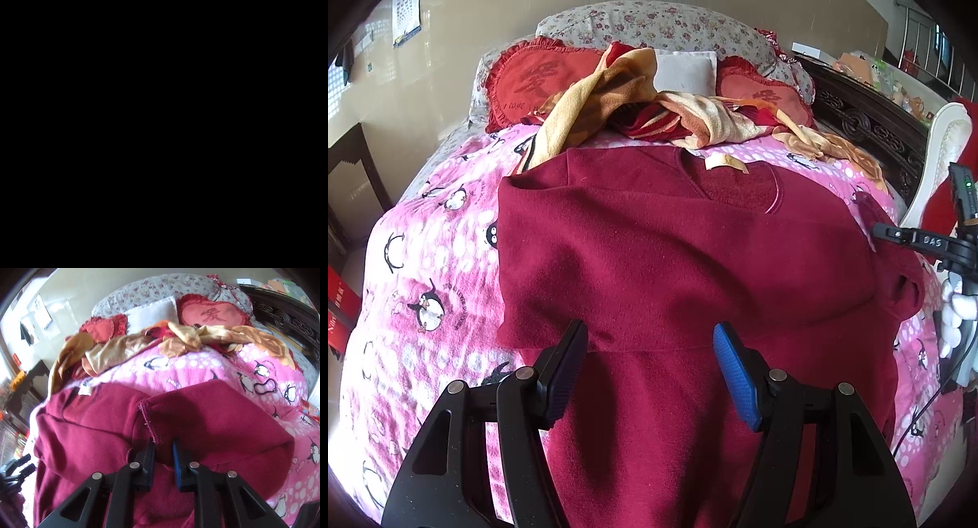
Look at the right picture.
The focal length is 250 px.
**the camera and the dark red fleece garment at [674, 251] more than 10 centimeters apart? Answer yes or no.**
yes

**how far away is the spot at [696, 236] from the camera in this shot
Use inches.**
The spot at [696, 236] sits about 7.7 inches away.

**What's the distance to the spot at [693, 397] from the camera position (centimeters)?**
Looks like 14.1 centimeters.

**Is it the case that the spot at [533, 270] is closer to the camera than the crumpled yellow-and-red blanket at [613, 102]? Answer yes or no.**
yes

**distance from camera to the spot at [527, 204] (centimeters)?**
Somewhere near 17.1 centimeters.

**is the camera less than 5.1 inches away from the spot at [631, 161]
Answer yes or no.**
no

